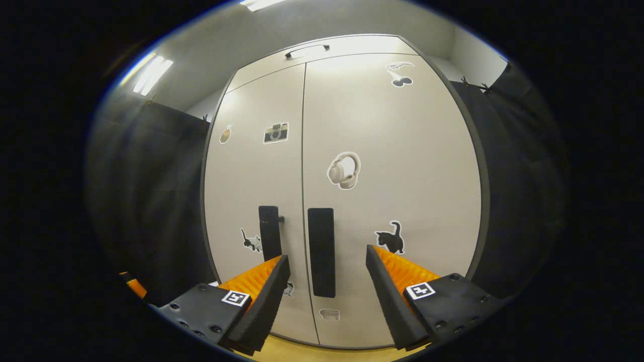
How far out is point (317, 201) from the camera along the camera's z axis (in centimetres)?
21.5

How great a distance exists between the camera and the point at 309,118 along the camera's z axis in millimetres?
233

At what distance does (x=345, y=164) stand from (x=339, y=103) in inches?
4.50

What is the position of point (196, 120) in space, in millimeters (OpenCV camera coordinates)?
(-904, -519, 792)

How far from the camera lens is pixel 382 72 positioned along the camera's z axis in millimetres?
203

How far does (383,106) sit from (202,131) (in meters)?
1.206

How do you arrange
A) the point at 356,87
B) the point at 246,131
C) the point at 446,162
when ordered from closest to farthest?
the point at 446,162, the point at 356,87, the point at 246,131

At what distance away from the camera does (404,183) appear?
0.595ft

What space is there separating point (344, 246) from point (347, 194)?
0.079 meters

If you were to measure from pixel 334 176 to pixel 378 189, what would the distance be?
0.059 m

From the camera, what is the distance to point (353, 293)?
0.185 meters

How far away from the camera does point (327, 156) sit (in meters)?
0.217

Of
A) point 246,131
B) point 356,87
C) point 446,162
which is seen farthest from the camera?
point 246,131

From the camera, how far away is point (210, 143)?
30.8 centimetres

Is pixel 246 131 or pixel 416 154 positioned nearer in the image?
pixel 416 154

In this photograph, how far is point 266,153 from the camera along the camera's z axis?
0.820 ft

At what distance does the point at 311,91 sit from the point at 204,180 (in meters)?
0.316

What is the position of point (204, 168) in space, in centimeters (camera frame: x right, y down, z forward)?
(-28.2, -4.3, 30.4)

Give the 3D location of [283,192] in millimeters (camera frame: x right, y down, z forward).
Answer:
(-59, 13, 234)

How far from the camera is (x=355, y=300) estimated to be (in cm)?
18.2

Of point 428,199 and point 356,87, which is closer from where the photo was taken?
point 428,199

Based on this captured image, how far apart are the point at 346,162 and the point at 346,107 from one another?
0.101 metres
